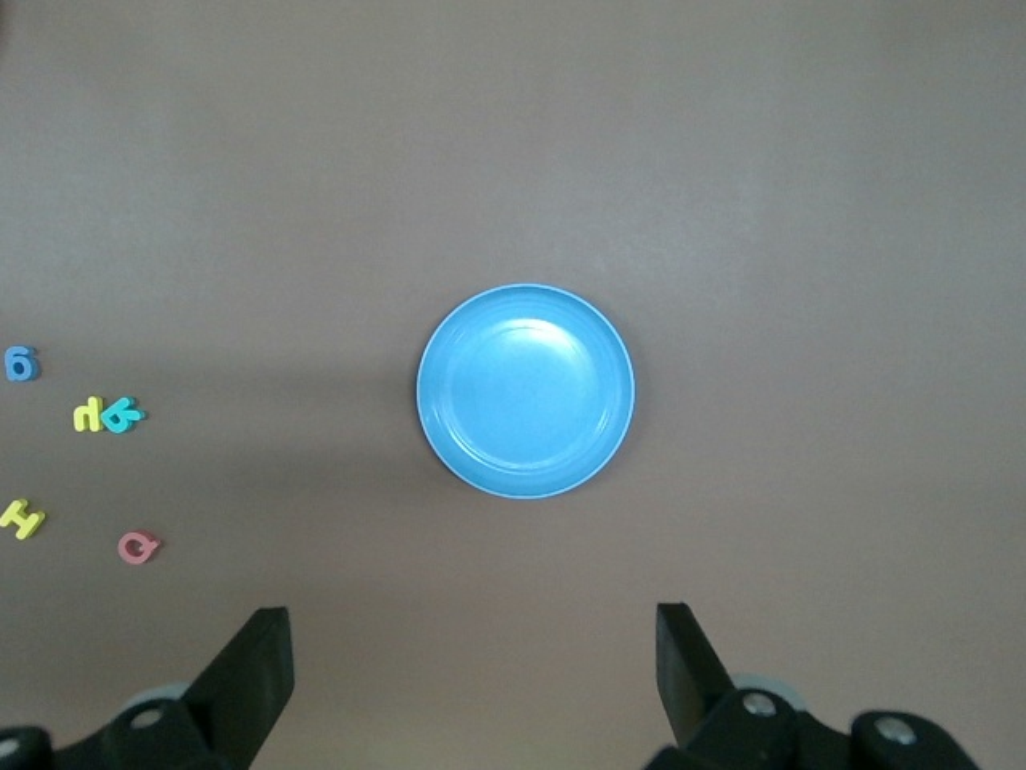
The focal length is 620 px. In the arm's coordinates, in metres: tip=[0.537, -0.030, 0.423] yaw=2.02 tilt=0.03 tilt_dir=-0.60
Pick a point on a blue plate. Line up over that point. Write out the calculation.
Blue plate: pixel (528, 390)
Spot straight below the gripper: (513, 392)
Offset right in the image ≈ 0.014 m
Offset up in the image ≈ 0.002 m
Image right, in the arm's axes = (cos(yaw), sin(yaw)) = (cos(2.02), sin(2.02)) = (-0.434, 0.901)
Image up, in the arm's axes = (-sin(yaw), cos(yaw)) = (-0.901, -0.434)
Move = offset right · image right + offset up · image up = 0.014 · (-0.434, 0.901) + 0.002 · (-0.901, -0.434) = (-0.008, 0.012) m
New position = tip + move = (0.537, -0.030) + (-0.008, 0.012) = (0.529, -0.018) m
Length of the move = √((-0.008)² + 0.012²) = 0.014 m
Lined up before moving (within 0.02 m)? 0.014 < 0.02, so yes
